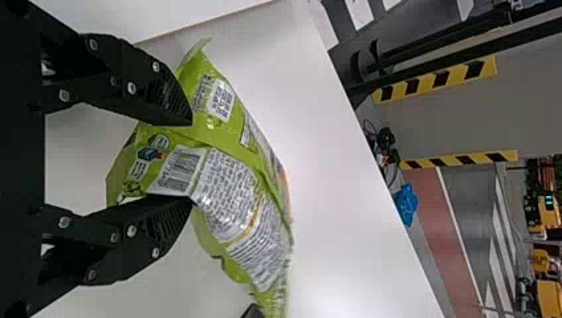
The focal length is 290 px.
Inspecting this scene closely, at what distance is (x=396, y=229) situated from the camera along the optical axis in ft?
2.078

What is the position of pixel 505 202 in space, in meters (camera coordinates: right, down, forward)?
(5.003, 1.009, 6.485)

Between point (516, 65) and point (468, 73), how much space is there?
0.769ft

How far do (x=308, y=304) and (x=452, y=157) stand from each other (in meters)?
2.108

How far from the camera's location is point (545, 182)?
7.434 m

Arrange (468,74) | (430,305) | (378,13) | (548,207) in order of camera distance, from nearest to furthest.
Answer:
(430,305)
(468,74)
(378,13)
(548,207)

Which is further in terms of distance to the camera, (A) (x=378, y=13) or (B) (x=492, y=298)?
(B) (x=492, y=298)

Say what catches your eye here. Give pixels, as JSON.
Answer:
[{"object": "green plastic snack bag", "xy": [245, 199]}]

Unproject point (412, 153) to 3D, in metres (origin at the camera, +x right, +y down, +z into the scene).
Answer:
(1.016, -0.038, 2.291)

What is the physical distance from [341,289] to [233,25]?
431mm

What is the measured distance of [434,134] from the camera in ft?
6.954

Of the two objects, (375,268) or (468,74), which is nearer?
(375,268)

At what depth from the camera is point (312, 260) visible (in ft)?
1.416

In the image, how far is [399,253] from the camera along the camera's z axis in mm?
629

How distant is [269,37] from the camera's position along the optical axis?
401 mm

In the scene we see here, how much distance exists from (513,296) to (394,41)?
646.4cm

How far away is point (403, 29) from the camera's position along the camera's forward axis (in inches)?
116.77

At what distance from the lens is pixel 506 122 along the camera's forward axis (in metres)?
1.816
